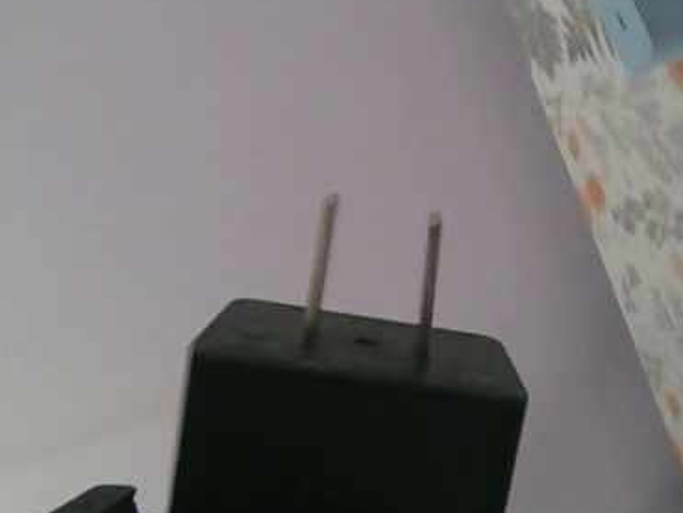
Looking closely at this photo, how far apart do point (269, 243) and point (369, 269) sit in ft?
0.258

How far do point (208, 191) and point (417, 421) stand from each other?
1.833 ft

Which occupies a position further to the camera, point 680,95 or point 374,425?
point 680,95

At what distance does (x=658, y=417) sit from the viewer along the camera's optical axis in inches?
24.72

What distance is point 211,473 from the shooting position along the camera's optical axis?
8.4cm

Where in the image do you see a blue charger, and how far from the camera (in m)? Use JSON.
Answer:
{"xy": [665, 8], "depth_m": 0.291}

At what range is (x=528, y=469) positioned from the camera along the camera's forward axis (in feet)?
2.041

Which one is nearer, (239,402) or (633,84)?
(239,402)

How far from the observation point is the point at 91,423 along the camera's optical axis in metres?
0.610

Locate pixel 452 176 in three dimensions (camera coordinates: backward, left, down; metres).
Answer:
(-0.637, -0.091, -0.064)

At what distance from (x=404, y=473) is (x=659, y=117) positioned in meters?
0.405

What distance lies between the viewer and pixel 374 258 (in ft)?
2.064

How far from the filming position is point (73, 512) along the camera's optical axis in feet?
0.293

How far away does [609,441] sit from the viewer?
0.627 m

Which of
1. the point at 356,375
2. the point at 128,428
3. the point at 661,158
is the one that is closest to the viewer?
the point at 356,375

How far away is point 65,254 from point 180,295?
0.086 metres

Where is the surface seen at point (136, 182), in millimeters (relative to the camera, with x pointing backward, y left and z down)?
(-625, 149, -55)

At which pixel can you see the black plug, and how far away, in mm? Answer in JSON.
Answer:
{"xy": [335, 462], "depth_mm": 84}

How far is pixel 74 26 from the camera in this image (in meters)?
0.633
